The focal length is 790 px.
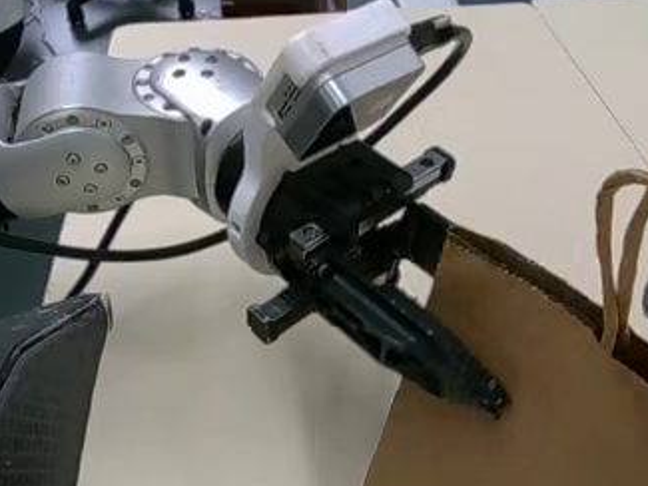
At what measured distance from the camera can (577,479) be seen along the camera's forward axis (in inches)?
9.06

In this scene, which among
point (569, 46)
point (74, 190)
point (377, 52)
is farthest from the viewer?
point (569, 46)

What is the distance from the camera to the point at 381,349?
25.9 cm

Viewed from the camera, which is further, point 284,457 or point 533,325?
point 284,457

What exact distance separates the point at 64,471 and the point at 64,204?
10.25 inches

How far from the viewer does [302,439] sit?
0.363 metres

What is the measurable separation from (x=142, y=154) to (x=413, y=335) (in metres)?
0.135

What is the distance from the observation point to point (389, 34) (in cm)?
23.2

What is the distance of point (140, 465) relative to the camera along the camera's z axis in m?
0.354

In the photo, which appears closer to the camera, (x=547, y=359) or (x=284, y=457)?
(x=547, y=359)

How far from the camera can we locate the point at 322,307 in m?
0.277

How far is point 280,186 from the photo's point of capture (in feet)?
0.929

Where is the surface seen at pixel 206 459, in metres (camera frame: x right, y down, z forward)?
(-0.053, 0.098, 0.357)

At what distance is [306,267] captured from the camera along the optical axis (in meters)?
0.268

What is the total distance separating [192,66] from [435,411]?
16.6 centimetres

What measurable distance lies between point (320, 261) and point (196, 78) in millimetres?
100

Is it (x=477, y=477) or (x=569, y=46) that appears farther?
(x=569, y=46)

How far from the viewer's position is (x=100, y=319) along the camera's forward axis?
0.100 m

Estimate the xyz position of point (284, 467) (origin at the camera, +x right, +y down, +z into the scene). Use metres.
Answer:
(-0.018, 0.100, 0.352)

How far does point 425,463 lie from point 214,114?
0.496 ft

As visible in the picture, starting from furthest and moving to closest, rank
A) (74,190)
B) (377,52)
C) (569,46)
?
(569,46), (74,190), (377,52)

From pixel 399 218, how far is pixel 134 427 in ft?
0.547

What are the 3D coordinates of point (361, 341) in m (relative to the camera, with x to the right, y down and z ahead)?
(0.013, 0.033, 0.268)
